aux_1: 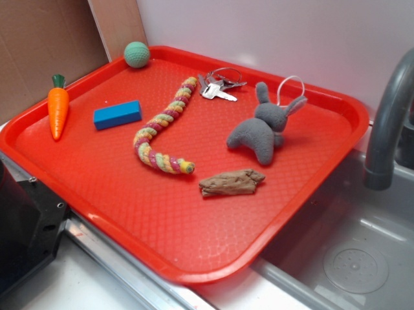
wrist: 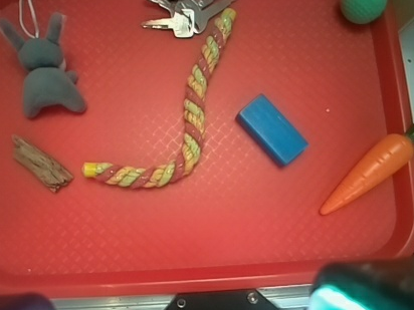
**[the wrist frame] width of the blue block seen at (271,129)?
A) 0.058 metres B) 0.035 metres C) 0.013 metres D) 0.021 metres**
B) 0.035 metres

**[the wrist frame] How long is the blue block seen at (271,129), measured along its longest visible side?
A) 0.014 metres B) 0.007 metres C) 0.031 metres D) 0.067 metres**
D) 0.067 metres

